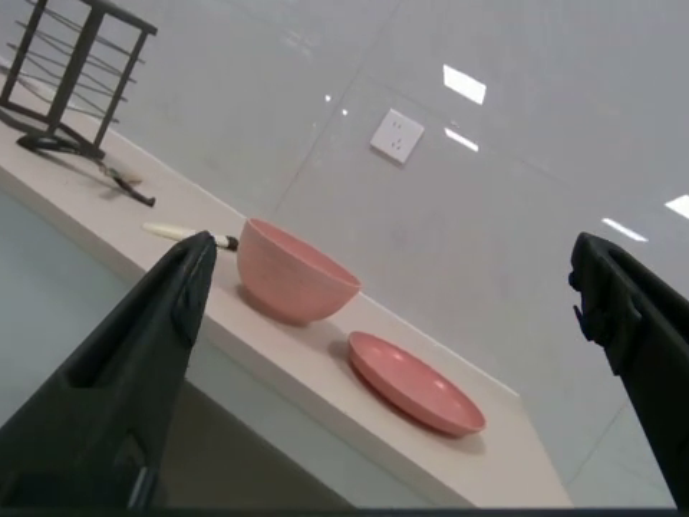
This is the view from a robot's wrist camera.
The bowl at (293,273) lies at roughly 18 in from the camera.
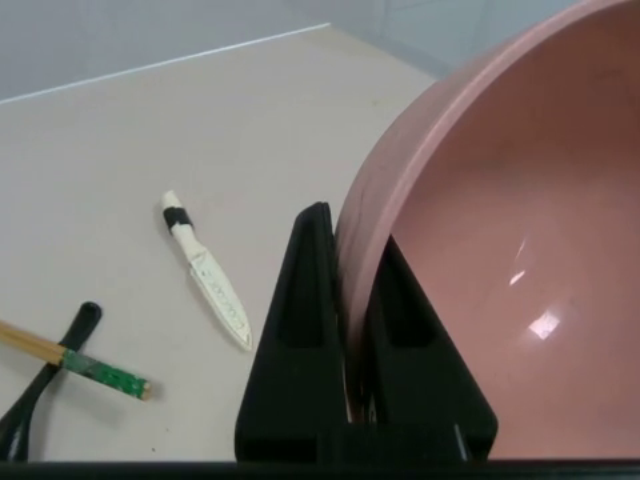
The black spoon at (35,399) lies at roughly 11 in from the camera.
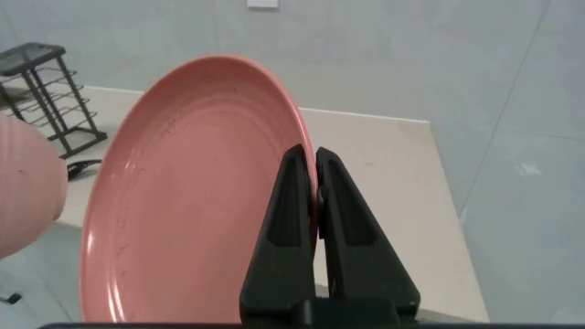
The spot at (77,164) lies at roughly 23 in from the camera.
